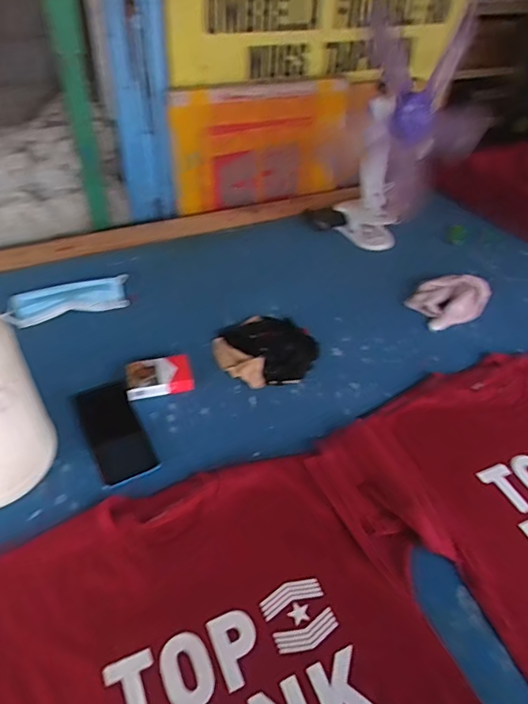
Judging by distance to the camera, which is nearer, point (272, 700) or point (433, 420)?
point (272, 700)

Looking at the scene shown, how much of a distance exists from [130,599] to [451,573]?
36.3 cm

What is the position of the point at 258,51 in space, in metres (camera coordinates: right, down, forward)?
(-0.011, -0.646, 1.083)

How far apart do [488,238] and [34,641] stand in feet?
3.546

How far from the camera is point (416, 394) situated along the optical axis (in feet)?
2.556

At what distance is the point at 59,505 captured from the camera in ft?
2.017

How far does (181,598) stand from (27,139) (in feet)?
3.114

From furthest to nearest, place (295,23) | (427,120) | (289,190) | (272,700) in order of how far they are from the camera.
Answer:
(289,190)
(295,23)
(427,120)
(272,700)

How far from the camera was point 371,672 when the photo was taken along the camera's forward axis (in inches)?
20.02

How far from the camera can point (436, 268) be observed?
106.9 cm

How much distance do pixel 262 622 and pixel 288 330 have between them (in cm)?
45.1

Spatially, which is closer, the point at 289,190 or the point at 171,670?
the point at 171,670

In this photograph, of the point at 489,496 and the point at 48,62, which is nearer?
the point at 489,496

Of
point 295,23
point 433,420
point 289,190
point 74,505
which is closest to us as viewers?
point 74,505

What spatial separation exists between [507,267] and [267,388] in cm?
62.6

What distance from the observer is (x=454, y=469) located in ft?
2.254

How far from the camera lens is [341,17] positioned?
3.608 ft

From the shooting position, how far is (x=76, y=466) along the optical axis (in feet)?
2.143

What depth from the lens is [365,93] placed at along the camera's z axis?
114.3cm

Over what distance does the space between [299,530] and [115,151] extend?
3.090 ft

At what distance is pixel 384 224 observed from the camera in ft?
3.636

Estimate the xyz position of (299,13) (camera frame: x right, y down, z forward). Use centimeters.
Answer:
(7.5, -72.3, 107.4)

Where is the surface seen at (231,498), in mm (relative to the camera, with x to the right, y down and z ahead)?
(-41, 184, 632)
